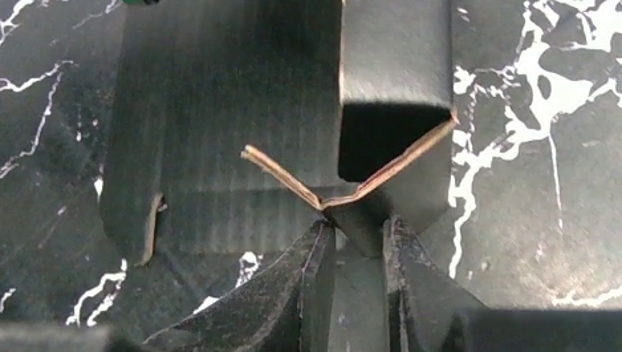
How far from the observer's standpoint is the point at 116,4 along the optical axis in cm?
26.2

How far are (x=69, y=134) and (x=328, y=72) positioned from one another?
111 mm

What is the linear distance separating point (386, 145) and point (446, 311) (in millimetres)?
48

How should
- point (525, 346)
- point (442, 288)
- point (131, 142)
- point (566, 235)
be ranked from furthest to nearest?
1. point (131, 142)
2. point (566, 235)
3. point (442, 288)
4. point (525, 346)

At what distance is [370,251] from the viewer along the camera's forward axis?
7.08 inches

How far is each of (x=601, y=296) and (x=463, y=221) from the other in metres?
0.048

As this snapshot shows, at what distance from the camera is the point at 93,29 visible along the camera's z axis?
26.2cm

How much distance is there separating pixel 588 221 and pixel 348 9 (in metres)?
0.104

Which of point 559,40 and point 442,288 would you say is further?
point 559,40

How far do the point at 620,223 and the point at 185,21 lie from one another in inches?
7.29

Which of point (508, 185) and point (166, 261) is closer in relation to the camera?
point (508, 185)

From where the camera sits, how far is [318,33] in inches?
8.80

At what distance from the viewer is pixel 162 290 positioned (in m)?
0.213

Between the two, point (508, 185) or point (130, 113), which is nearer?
point (508, 185)

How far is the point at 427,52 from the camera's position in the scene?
120 millimetres

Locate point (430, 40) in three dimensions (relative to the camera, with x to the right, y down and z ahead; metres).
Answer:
(0.026, -0.029, 0.121)

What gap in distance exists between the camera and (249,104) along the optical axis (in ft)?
0.735

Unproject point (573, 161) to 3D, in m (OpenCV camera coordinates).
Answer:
(0.086, -0.005, 0.178)

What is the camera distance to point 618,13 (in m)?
0.187

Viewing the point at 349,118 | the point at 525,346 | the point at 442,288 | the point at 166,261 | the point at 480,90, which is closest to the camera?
the point at 525,346

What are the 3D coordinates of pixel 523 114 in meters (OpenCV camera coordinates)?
(0.072, -0.021, 0.188)

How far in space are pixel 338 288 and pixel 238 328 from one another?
0.114 meters

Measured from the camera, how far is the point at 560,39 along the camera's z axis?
19.2 cm
